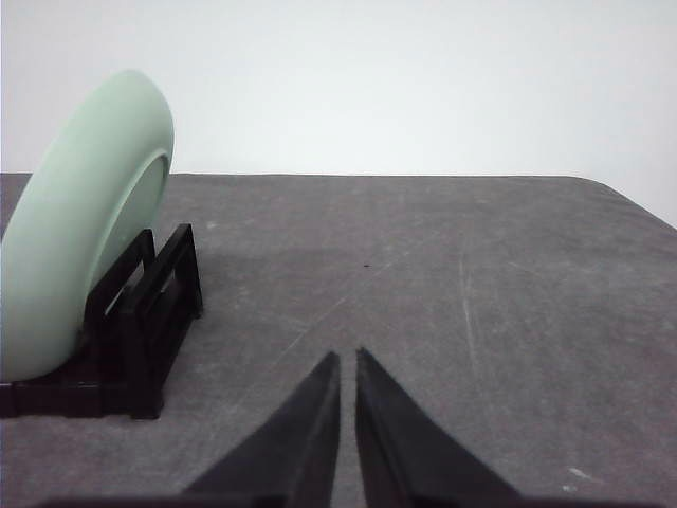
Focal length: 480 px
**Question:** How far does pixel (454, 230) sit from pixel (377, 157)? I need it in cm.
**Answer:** Approximately 22.3 cm.

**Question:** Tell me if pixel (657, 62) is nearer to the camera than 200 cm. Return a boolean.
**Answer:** True

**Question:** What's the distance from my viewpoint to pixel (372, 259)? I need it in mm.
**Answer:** Roughly 486 mm.

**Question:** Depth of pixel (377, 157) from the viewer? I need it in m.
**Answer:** About 0.727 m.

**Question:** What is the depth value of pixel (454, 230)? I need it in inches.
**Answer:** Estimated at 21.9 in.

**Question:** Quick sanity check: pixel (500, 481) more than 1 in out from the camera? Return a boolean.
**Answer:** True

